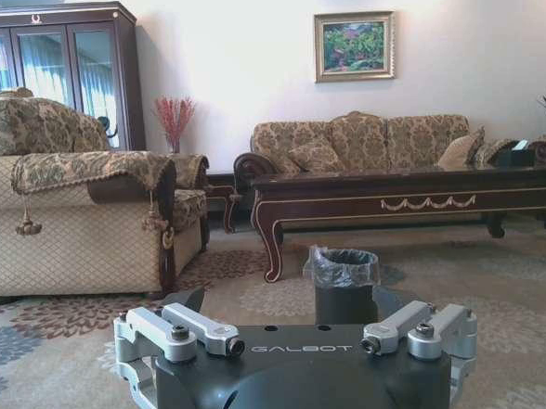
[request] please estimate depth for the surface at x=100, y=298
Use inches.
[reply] About 67.1in
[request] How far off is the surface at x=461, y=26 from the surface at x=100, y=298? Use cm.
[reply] About 400.1cm
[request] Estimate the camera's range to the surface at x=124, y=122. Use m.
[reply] About 3.436m
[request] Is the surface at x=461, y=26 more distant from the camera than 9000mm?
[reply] No
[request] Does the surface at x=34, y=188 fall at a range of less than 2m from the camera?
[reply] Yes
